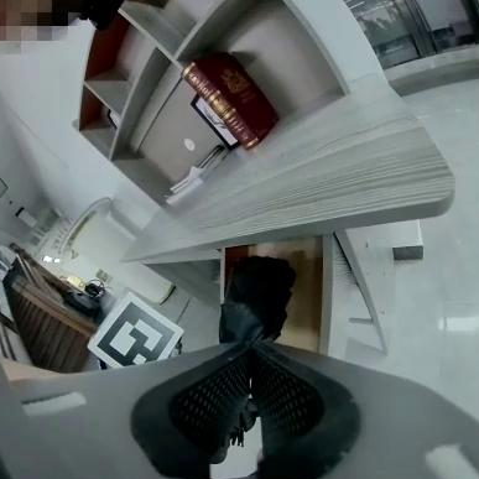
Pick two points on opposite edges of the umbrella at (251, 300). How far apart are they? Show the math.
Actual span: about 8.1 cm
Opposite edges: (225, 295), (286, 308)
Span in pixels = sqrt((286 - 225)^2 + (308 - 295)^2) = 62 px
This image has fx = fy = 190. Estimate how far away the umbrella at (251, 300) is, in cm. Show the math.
Distance from the camera = focal length * actual span / span in pixels = 190 * 8.1 / 62 = 24.8 cm
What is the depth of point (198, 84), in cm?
30.4
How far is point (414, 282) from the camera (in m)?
0.655
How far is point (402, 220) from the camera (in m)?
0.084
